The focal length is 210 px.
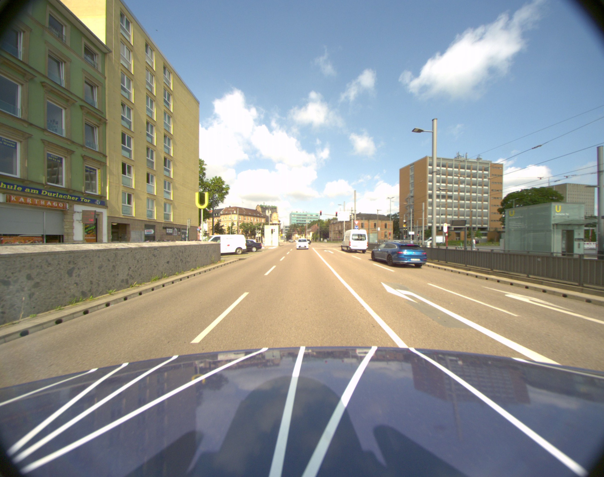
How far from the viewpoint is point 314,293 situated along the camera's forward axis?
6.53m

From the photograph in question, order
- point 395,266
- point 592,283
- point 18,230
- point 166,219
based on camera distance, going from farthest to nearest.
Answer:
point 166,219
point 18,230
point 395,266
point 592,283

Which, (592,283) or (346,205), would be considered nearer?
(592,283)

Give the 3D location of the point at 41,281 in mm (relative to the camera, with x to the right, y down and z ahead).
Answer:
(-5268, 809, 4271)

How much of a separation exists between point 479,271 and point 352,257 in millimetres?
9354

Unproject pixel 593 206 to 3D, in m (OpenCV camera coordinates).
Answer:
(20.31, -2.43, 14.83)

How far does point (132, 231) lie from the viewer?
20.4 meters

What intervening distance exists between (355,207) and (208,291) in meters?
30.6

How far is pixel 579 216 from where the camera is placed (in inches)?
579

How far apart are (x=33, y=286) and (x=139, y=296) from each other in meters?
2.19

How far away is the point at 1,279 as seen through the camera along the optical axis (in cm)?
371

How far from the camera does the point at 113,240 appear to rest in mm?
20137

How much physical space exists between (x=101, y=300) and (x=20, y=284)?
1.69 metres

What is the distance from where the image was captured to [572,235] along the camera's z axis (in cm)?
1505

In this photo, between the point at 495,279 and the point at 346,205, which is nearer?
the point at 495,279

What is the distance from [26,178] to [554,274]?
83.9 feet

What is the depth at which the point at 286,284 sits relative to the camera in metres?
7.79

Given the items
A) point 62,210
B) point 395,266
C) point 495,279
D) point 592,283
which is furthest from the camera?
point 62,210

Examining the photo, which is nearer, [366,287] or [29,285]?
[29,285]

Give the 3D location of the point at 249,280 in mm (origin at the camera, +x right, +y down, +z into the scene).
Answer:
(-2199, 1626, 8698)

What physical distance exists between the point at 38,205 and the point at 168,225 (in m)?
12.8

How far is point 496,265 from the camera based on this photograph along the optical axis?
346 inches

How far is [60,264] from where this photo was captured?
4617mm
